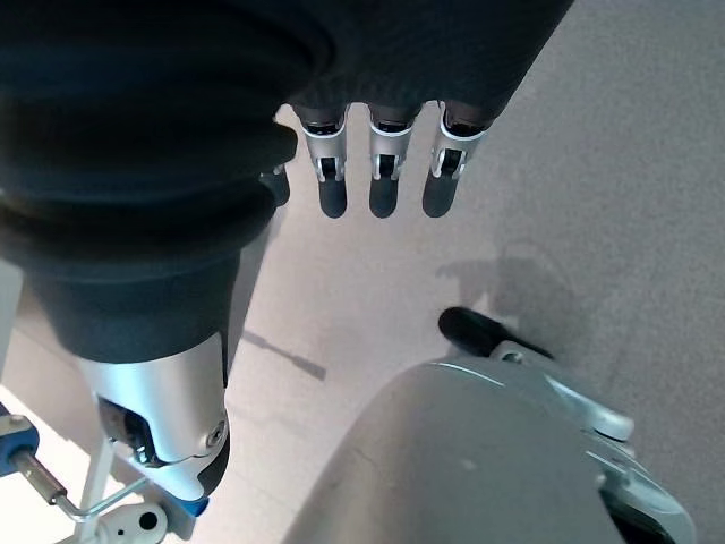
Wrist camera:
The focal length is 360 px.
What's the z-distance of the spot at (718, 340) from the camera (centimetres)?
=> 50.8cm.
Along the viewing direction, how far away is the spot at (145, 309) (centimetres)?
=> 7.6cm.
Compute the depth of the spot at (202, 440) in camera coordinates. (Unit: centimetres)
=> 10.6cm.
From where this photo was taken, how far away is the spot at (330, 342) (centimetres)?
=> 76.1cm.
